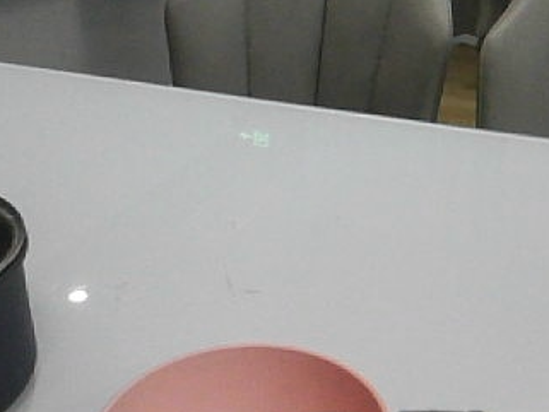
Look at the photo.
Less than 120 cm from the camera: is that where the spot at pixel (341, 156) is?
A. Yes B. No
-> A
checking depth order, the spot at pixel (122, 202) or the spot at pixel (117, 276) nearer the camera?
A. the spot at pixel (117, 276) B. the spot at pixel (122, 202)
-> A
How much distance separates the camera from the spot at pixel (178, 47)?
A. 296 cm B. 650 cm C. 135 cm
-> C
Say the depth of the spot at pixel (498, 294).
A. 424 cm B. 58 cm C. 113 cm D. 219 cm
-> B
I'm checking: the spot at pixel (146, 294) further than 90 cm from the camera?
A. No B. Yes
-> A
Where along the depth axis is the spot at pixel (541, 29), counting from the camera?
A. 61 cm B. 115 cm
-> B
